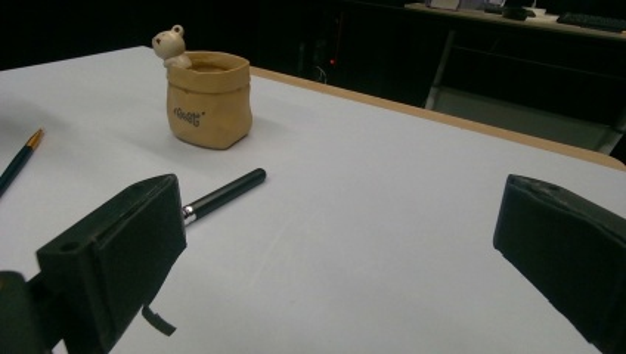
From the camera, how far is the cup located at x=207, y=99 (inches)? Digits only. 11.3
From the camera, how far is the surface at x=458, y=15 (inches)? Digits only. 39.0
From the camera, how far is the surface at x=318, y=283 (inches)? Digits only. 7.6
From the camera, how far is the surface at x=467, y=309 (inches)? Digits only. 7.3
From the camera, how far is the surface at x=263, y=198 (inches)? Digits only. 10.2
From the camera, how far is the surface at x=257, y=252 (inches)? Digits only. 8.3
